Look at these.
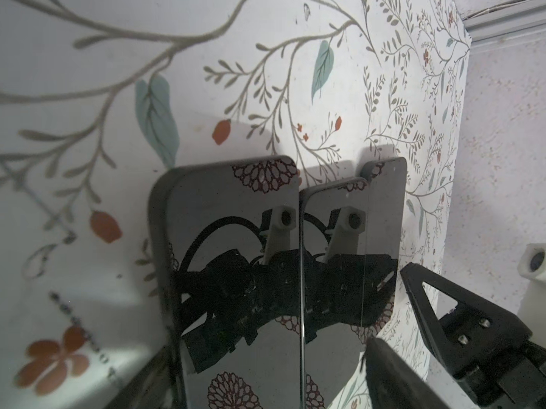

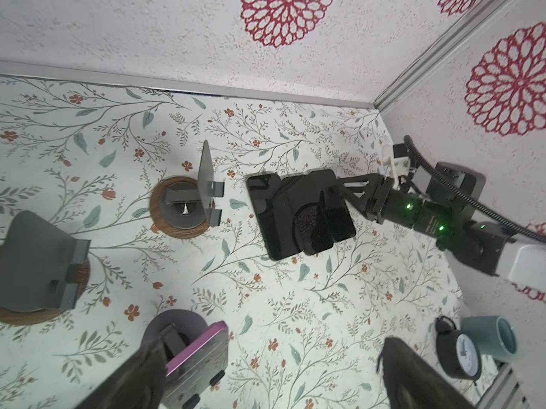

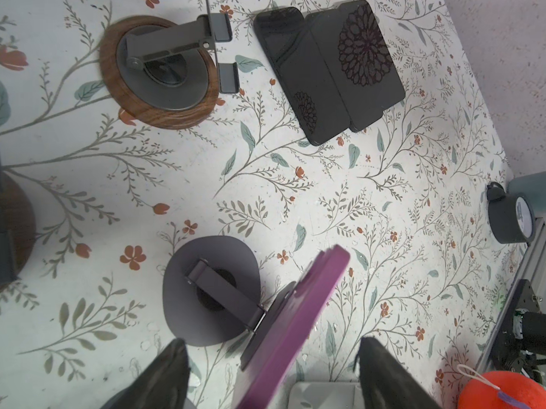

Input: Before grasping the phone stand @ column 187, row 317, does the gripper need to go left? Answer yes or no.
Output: yes
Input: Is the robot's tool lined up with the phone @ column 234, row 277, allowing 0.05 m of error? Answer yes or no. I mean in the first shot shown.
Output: yes
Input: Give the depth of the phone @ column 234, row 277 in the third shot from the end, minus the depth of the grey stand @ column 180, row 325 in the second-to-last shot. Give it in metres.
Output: -0.236 m
